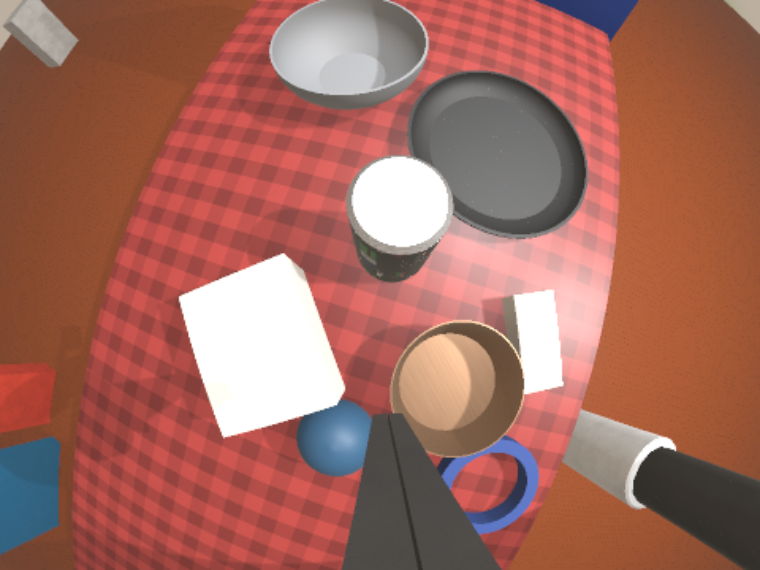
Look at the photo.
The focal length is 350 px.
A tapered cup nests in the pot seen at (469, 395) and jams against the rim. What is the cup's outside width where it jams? approx. 0.109 meters
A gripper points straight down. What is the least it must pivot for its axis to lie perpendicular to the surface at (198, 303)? approx. 0 degrees
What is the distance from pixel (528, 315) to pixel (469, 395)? approx. 0.089 meters
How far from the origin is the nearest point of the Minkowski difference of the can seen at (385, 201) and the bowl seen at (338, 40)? approx. 0.097 meters
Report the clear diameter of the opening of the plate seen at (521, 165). approx. 0.193 meters
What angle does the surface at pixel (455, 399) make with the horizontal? approx. 0 degrees
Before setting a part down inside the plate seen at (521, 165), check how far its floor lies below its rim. approx. 0.020 meters
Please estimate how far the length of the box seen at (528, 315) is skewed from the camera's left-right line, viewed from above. approx. 83 degrees
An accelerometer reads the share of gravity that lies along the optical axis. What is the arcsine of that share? approx. 82 degrees
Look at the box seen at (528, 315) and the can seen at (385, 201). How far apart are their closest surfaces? approx. 0.082 meters
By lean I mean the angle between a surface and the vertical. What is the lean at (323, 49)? approx. 54 degrees
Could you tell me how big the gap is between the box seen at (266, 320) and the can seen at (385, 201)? approx. 0.052 meters
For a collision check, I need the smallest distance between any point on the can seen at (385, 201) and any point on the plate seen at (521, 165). approx. 0.024 meters
